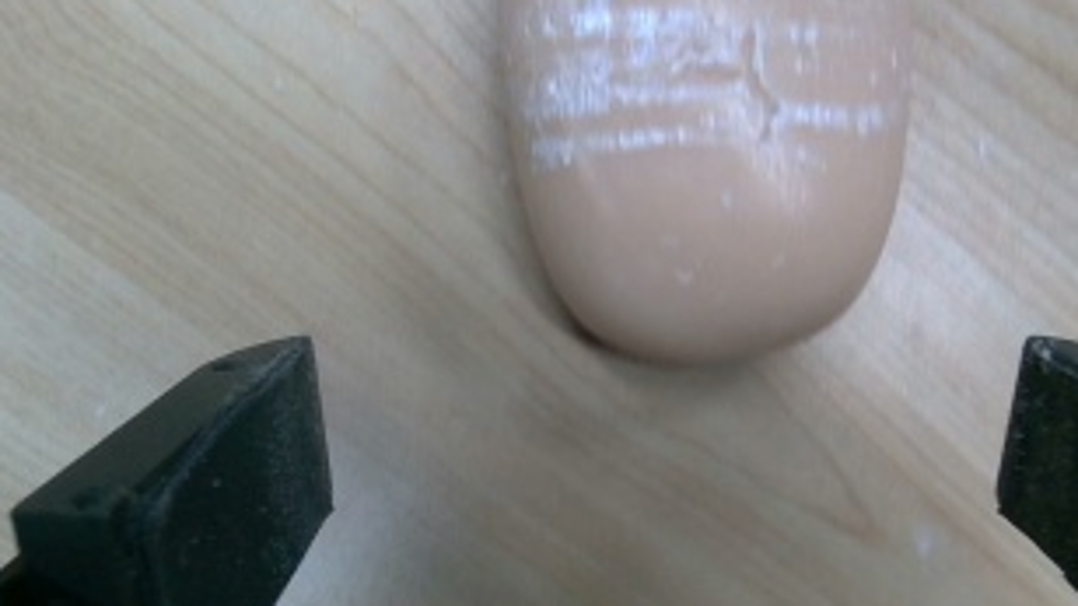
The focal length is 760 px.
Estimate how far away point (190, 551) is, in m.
0.065
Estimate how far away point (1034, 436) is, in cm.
8.6
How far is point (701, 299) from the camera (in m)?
0.103
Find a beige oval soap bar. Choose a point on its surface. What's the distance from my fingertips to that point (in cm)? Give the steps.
Where the fingertips would meet: pixel (681, 390), depth: about 11.2 cm
Beige oval soap bar: pixel (708, 40), depth: about 9.5 cm
Forward = object depth - fingertip depth = 9.5 - 11.2 = -1.7 cm
Right of the fingertips: about 0.2 cm
Down from the fingertips: about -4.5 cm
Distance = sqrt(forward^2 + right^2 + down^2) = sqrt((-1.7)^2 + 0.2^2 + (-4.5)^2) = 4.8 cm
